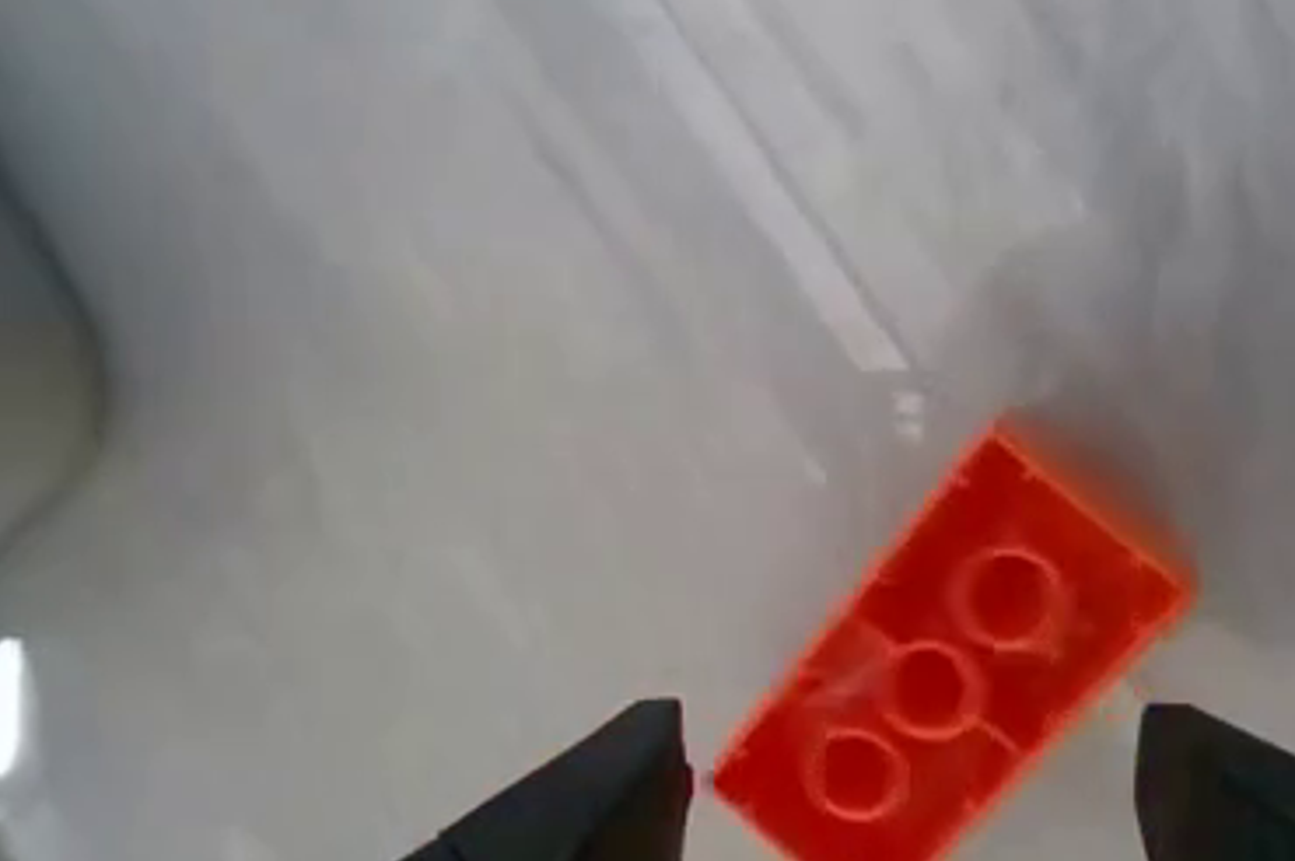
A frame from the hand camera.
Measured across, the single orange six-stud brick @ (946,673) comes to 29 mm.
From the lens, the single orange six-stud brick @ (946,673) is about 140 mm away.
